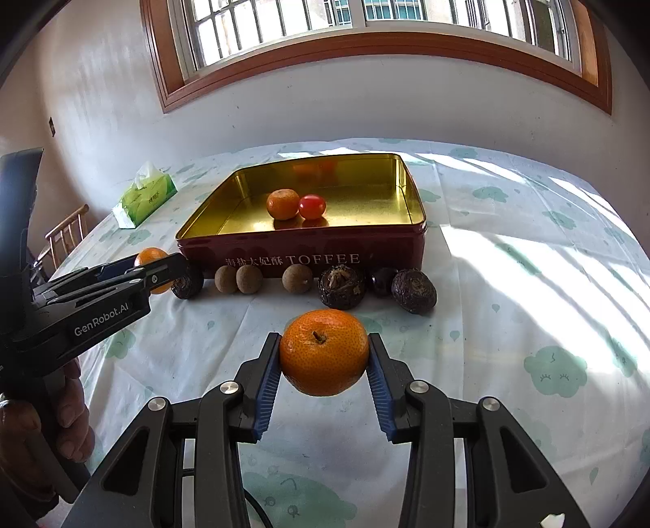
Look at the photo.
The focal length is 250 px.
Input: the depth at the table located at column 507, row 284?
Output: About 7.0in from the camera.
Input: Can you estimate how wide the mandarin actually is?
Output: 1.5in
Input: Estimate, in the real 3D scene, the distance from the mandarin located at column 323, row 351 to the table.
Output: Roughly 7.2in.
